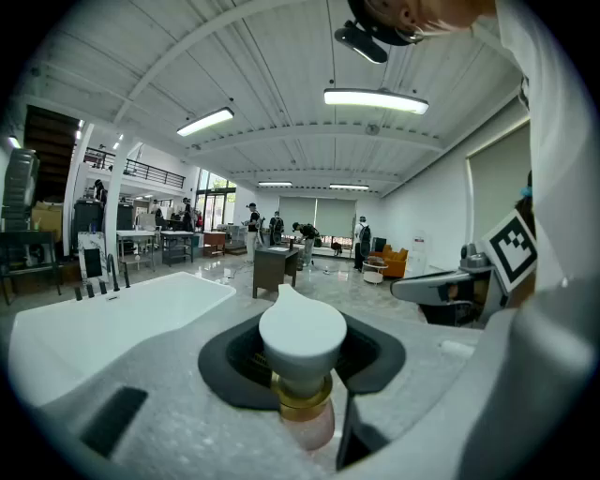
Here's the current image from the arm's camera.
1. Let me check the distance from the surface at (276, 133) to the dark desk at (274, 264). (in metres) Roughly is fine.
Around 2.2 m, point to point.
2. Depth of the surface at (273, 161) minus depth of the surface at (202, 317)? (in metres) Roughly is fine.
The gap is 3.0 m.
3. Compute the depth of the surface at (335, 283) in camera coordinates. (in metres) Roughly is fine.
It's 3.0 m away.
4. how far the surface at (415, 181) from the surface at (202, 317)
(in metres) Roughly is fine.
approx 4.8 m
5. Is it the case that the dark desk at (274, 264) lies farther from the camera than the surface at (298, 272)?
No
